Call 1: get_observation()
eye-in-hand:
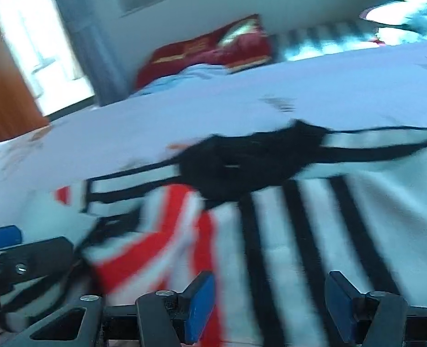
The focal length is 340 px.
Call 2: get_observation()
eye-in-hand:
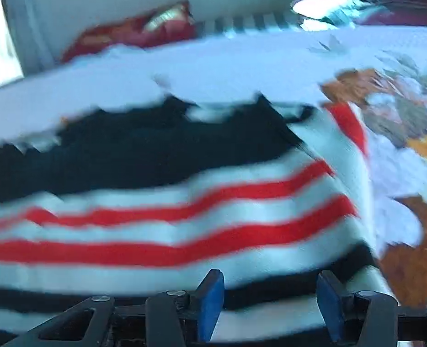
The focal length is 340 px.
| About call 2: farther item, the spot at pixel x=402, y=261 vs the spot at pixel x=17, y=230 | spot at pixel x=17, y=230 |
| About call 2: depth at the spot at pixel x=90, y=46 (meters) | 1.434 |
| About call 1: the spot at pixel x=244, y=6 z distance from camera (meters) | 1.691 |
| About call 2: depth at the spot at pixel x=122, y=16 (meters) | 1.746 |
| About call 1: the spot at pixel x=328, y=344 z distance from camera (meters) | 0.157 |
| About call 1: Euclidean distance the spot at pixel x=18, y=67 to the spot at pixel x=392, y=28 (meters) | 2.600 |
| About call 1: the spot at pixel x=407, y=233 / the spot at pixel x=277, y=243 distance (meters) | 0.089 |
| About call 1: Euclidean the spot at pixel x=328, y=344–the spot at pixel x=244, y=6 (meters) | 1.832 |
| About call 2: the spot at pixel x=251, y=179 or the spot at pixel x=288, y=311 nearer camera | spot at pixel x=288, y=311 |
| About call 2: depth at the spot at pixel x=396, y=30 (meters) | 0.456 |
